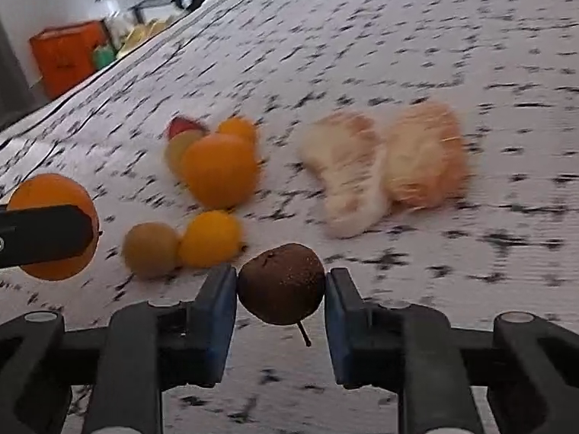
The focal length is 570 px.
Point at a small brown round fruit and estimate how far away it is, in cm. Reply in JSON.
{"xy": [280, 282], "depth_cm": 12.3}
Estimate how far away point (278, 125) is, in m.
0.335
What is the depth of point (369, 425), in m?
0.157
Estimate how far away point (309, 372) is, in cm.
18.1
